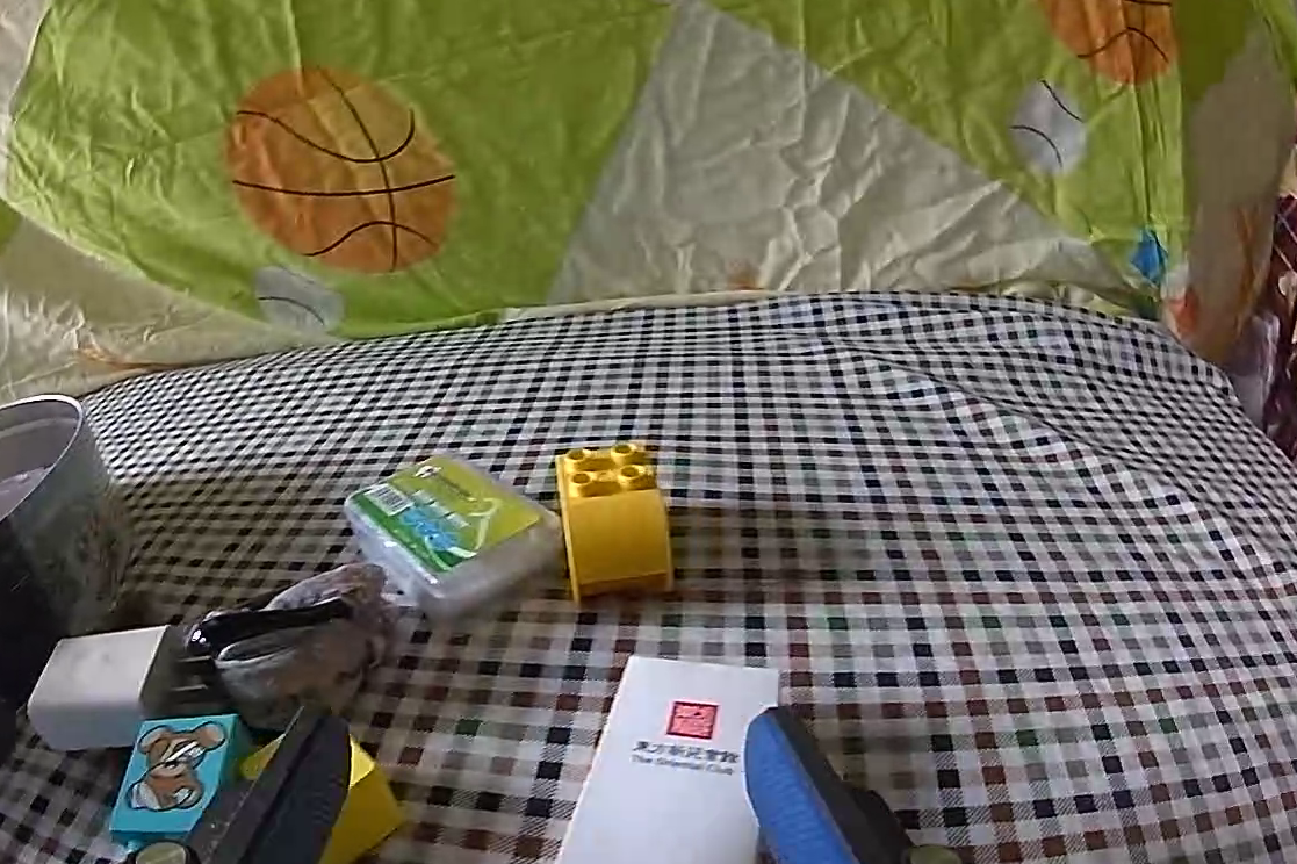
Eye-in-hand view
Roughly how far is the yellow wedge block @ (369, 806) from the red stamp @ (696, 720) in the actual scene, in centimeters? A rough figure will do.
It's about 8 cm.

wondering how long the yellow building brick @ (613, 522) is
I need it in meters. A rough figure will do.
Roughly 0.05 m.

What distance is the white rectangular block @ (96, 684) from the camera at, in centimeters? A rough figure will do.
Approximately 18 cm.

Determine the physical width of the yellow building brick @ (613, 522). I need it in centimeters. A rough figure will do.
About 3 cm across.

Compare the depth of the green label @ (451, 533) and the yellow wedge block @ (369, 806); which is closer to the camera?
Going with the yellow wedge block.

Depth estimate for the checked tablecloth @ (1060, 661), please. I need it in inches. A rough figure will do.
That's 7 in.

